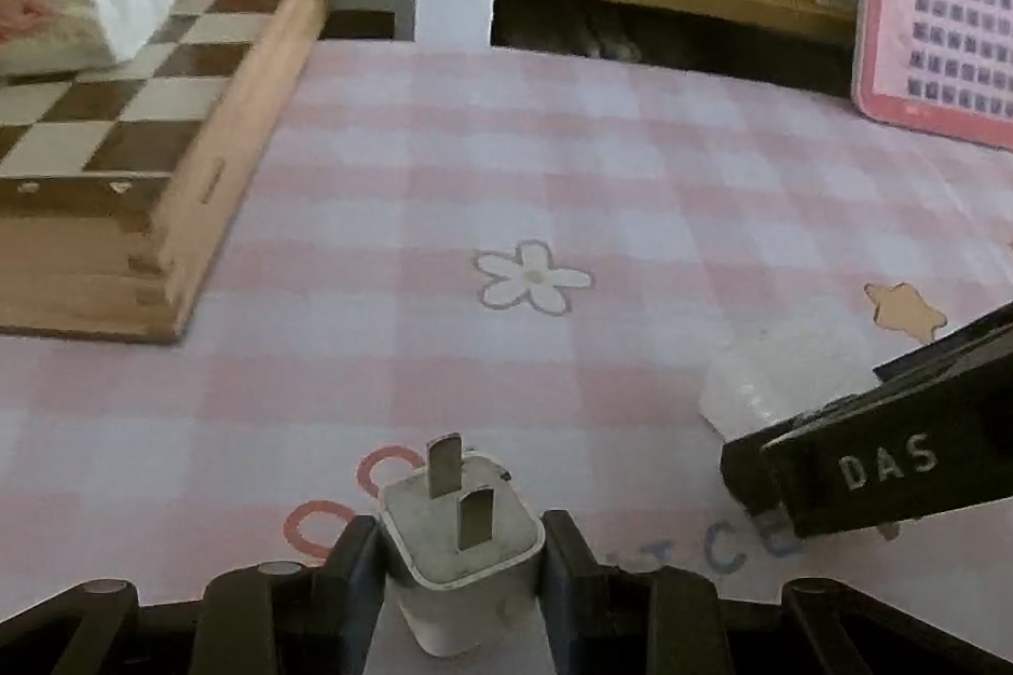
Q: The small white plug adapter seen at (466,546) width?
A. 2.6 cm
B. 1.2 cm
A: A. 2.6 cm
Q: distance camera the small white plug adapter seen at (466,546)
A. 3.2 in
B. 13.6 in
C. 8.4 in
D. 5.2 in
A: D. 5.2 in
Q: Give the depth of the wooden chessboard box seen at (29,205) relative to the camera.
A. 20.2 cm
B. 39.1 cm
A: A. 20.2 cm
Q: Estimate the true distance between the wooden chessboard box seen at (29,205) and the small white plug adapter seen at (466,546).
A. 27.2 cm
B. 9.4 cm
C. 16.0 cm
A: C. 16.0 cm
